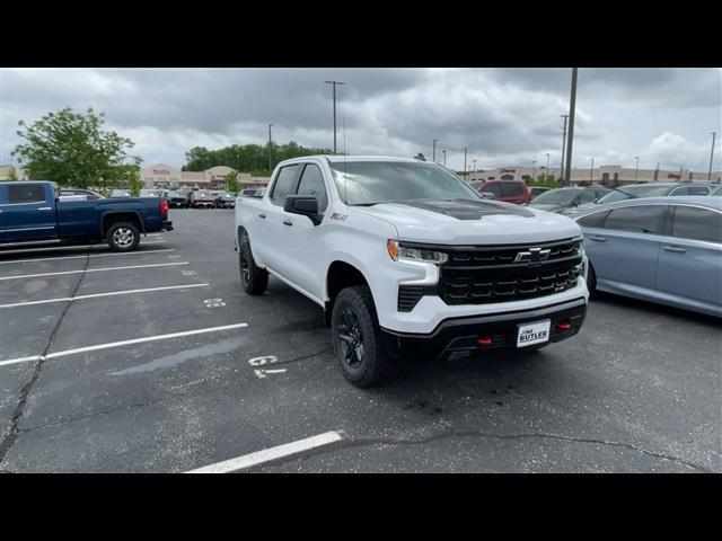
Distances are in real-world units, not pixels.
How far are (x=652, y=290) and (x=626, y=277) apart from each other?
0.35 meters

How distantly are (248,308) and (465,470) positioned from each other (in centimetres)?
400

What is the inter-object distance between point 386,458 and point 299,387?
115 cm

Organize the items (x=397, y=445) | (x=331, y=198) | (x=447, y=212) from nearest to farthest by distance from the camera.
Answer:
(x=397, y=445), (x=447, y=212), (x=331, y=198)

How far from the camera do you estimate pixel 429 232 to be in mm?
2799

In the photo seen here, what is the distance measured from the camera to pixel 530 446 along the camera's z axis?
2.71 metres

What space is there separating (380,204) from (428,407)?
1653 mm

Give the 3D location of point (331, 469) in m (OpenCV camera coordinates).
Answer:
(-0.17, 1.14, 2.49)

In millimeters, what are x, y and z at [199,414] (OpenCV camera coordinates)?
(-1161, 1031, 3121)

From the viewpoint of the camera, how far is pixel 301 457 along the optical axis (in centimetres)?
260

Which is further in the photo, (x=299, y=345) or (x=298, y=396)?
(x=299, y=345)

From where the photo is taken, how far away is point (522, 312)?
2.91 metres

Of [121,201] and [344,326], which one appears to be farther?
[121,201]

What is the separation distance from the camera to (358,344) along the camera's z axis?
11.2 ft

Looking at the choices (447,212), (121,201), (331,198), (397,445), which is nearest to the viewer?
(397,445)

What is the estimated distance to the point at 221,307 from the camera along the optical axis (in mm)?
5910

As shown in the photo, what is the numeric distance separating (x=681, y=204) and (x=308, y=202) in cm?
455

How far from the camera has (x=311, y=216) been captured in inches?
152

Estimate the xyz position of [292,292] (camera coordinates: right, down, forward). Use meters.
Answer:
(-1.05, 0.34, 6.67)

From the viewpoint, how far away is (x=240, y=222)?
647cm

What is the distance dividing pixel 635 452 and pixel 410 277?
5.68 feet

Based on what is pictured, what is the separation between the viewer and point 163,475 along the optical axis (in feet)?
8.14

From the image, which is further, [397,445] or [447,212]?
[447,212]
